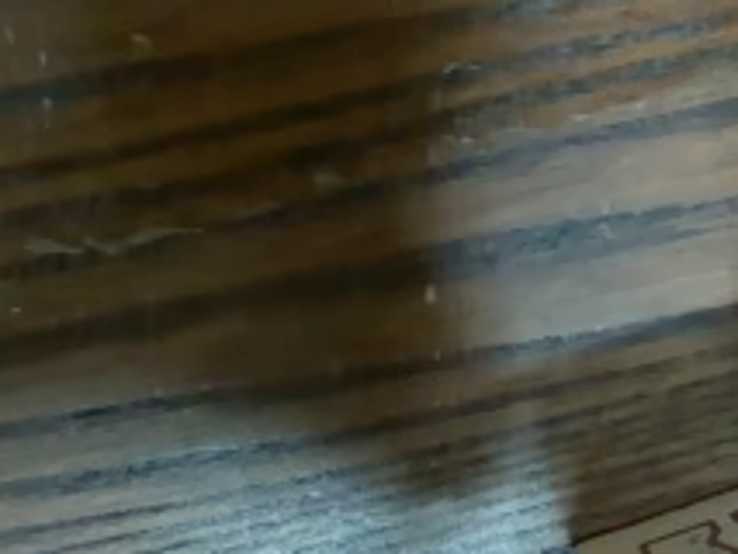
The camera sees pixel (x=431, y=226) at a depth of 4.1in.
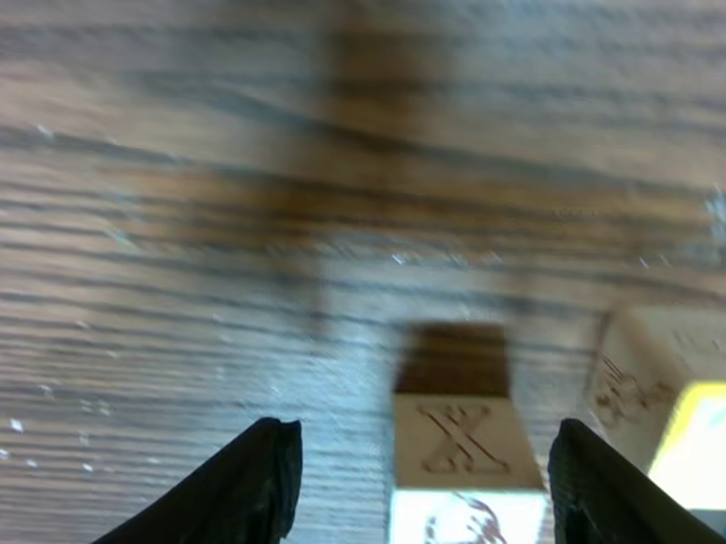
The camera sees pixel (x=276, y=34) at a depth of 3.6in.
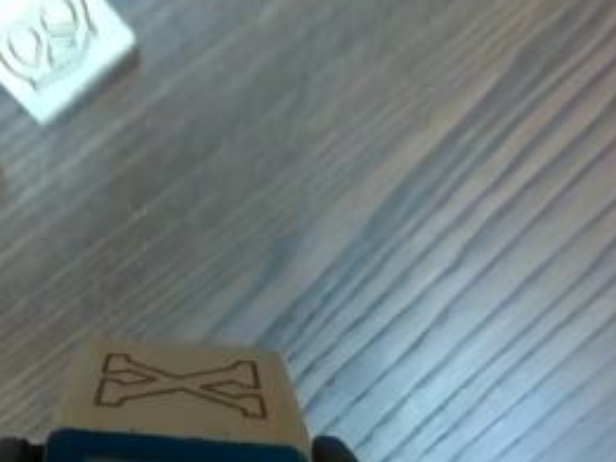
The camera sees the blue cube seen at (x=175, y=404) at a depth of 3.4in.
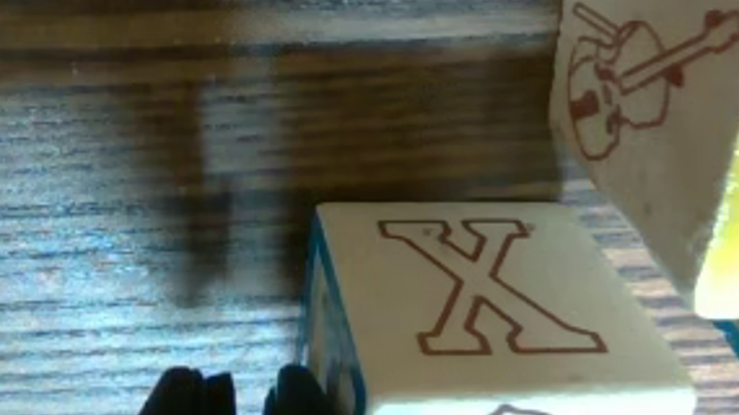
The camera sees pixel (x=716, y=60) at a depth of 2.7in.
